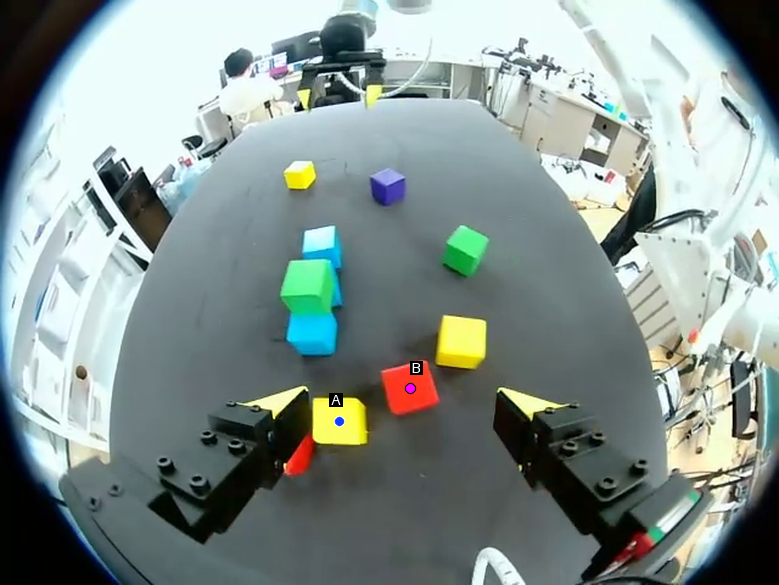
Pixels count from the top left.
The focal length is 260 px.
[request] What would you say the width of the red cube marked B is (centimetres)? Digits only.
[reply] 3.3
